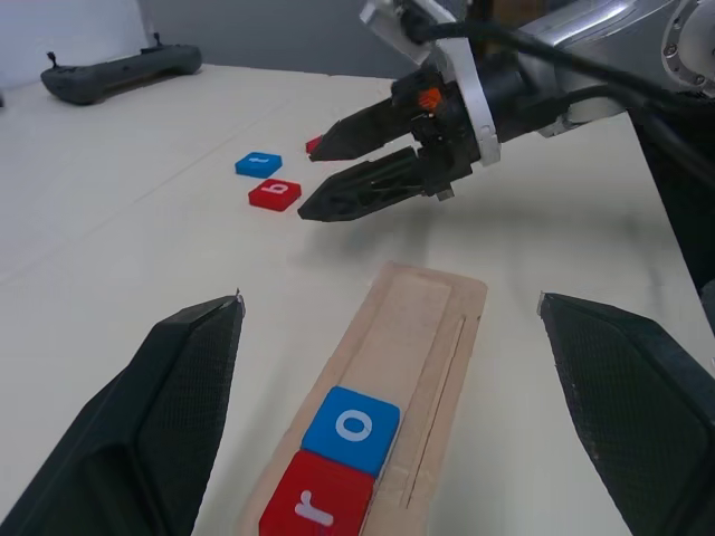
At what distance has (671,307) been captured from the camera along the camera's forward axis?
0.260 m

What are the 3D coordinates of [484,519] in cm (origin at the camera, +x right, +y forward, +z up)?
(4.7, 16.2, -9.3)

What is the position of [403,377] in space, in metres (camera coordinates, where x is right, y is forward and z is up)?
(0.021, 0.203, -0.049)

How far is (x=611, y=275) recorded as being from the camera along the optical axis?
0.284 m

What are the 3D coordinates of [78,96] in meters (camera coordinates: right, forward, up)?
(-0.363, 0.569, 0.228)

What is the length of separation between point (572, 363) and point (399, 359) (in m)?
0.128

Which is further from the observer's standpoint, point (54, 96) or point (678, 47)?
point (54, 96)

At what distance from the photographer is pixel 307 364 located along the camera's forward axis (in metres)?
0.222

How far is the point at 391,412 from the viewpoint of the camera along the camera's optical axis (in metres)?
0.169

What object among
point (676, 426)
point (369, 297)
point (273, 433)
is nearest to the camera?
point (676, 426)

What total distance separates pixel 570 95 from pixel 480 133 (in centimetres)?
4.7

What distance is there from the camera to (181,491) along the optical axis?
0.068 meters

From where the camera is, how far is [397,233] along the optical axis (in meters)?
0.320

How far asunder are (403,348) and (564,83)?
0.156 m

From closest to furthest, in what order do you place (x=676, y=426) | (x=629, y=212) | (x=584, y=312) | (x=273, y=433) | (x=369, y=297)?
(x=676, y=426) → (x=584, y=312) → (x=273, y=433) → (x=369, y=297) → (x=629, y=212)

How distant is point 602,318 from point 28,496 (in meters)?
0.092

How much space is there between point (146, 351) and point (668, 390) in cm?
8.0

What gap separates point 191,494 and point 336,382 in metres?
0.131

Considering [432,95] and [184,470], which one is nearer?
[184,470]

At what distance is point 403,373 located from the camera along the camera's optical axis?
205mm

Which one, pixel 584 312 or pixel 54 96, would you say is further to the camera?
pixel 54 96

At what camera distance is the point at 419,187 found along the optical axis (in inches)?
10.00

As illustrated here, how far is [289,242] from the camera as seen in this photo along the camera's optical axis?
0.313m
